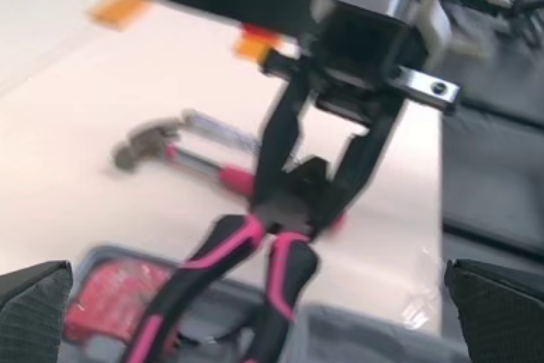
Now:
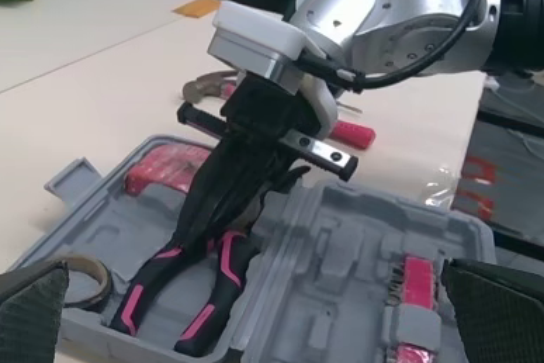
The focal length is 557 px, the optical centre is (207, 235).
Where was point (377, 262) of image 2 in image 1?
out of view
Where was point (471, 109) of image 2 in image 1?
[434, 152]
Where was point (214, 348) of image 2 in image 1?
out of view
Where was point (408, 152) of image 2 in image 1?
[381, 228]
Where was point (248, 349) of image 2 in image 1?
out of view
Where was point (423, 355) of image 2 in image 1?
out of view
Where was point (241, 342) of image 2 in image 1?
out of view
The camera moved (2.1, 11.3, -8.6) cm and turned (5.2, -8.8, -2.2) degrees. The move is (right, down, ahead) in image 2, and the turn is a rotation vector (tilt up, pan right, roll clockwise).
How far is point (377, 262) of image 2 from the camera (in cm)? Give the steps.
In image 1: out of view, so can't triangulate
Depth by eye ≈ 34.2 cm
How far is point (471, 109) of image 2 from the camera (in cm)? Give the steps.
In image 1: (434, 152)
Lens distortion: small
Corrected for the turn = (434, 152) rotated by (-5.2, 8.8, 2.2) degrees = (541, 210)
Disparity in y = 210 − 109 = 101 px
Pixels from centre = 210 − 235 = -25 px
Depth = (focal length × move down − pixels from centre × move ahead) / disparity = (557 × 11.3 − (-25) × (-8.6)) / 101 = (6294.1 − 215) / 101 = 6079.1 / 101 = 60.2 cm
